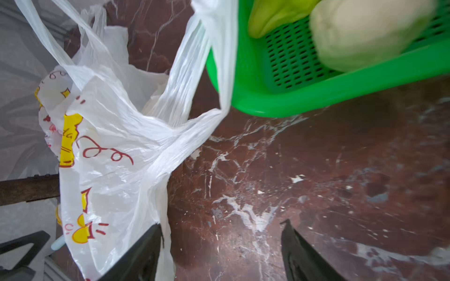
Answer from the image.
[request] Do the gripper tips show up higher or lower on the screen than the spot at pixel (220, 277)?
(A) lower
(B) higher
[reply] (B)
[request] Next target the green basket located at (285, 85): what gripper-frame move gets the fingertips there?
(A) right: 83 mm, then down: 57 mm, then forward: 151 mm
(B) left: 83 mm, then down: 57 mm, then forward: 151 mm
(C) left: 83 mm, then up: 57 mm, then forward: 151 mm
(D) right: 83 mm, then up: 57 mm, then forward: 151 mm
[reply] (D)
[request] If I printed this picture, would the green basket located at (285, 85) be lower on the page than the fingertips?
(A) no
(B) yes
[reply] (A)
